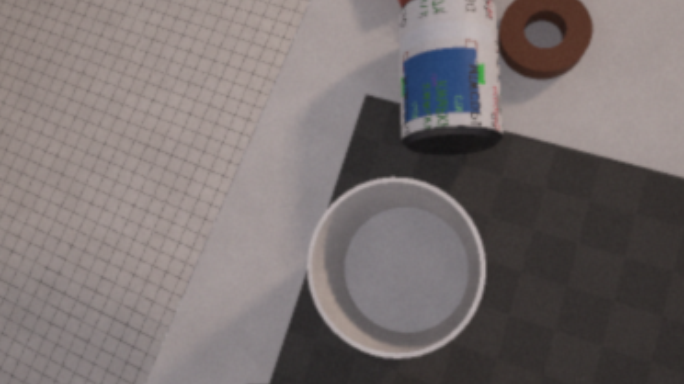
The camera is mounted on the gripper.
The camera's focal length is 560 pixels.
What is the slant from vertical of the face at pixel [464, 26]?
72°
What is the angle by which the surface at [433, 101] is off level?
20°
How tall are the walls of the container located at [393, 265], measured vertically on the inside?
100 mm
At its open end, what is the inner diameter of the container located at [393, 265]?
102 mm
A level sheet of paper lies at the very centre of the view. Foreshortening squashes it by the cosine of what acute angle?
14°
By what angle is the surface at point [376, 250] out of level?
0°
